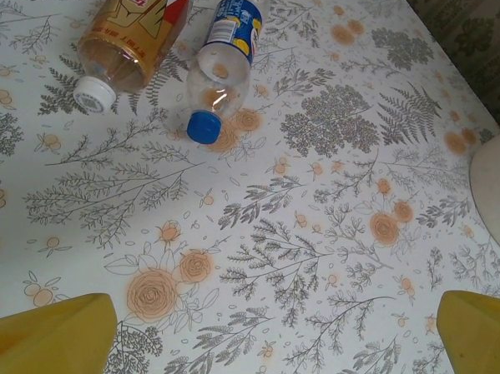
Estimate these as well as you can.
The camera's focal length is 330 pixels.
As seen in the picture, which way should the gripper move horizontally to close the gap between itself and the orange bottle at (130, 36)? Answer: left
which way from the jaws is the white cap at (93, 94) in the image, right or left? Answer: left
